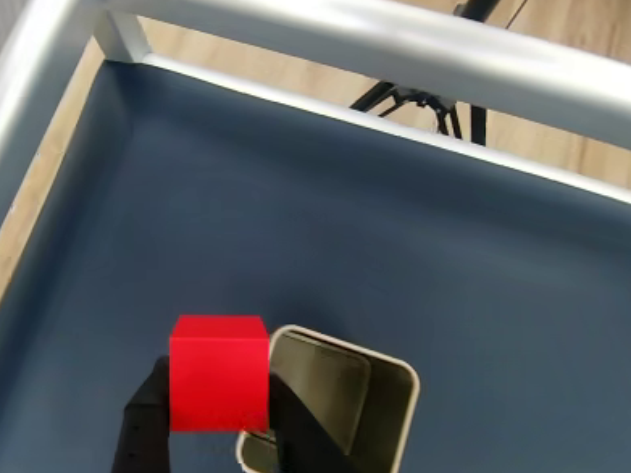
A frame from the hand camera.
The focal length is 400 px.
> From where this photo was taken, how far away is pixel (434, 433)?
Looks like 10.4 inches.
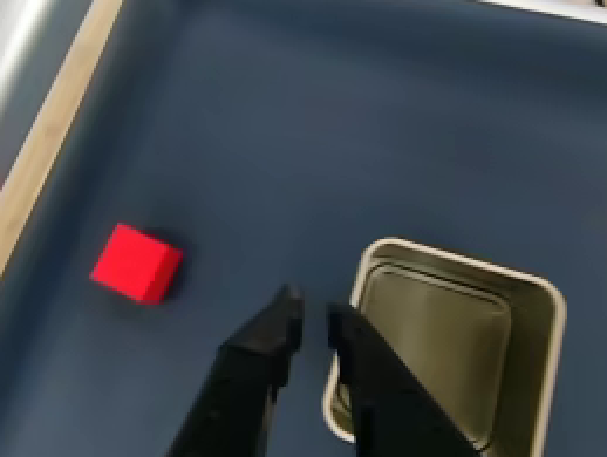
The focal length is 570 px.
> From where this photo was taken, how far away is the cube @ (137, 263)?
Looks like 10.9 inches.
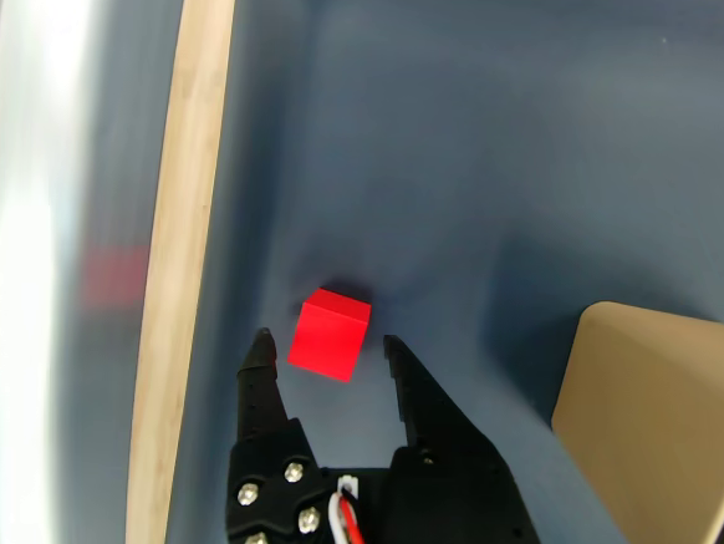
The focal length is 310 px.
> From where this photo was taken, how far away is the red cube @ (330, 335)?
Looks like 5.2 inches.
